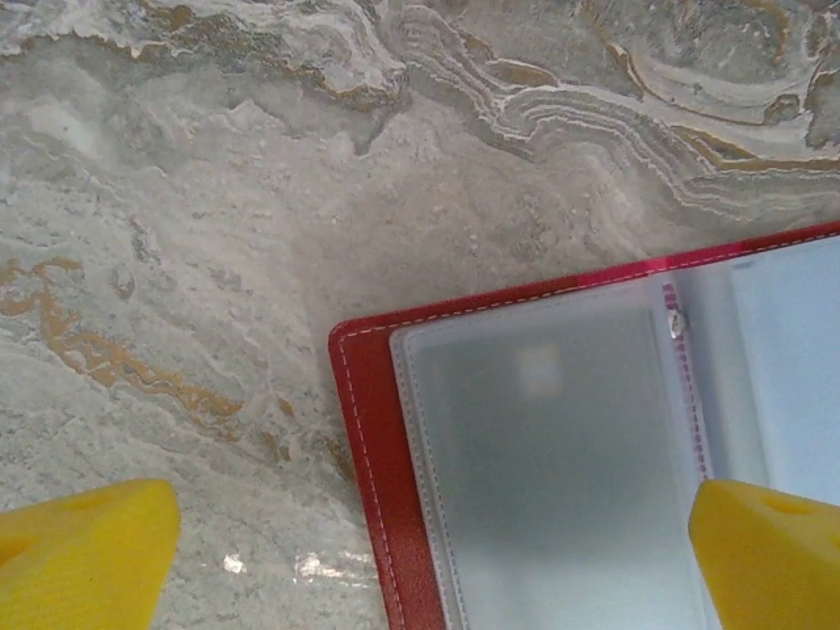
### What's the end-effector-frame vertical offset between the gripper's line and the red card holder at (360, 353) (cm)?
up by 1.5 cm

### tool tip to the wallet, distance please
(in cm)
3.8 cm

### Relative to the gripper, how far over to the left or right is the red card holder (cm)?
left by 1.6 cm

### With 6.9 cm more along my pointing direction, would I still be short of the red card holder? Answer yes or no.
no

